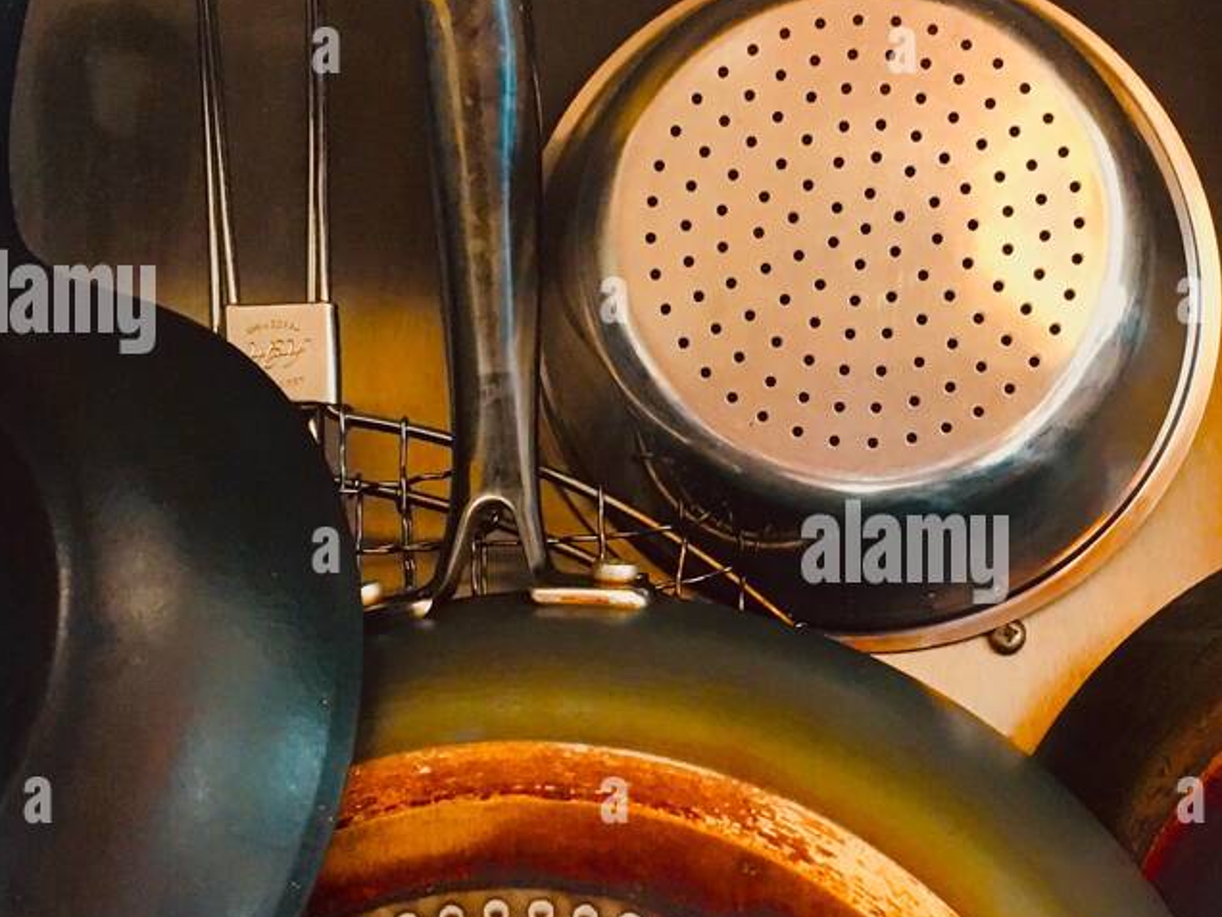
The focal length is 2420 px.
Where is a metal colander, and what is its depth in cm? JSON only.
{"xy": [880, 283], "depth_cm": 60.1}
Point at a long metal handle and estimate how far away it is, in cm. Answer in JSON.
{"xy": [483, 220], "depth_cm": 57.7}
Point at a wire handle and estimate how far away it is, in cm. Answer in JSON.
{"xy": [208, 29], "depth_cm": 63.6}
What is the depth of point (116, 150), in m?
0.652
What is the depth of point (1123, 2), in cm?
66.6
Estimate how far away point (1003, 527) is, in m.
0.612
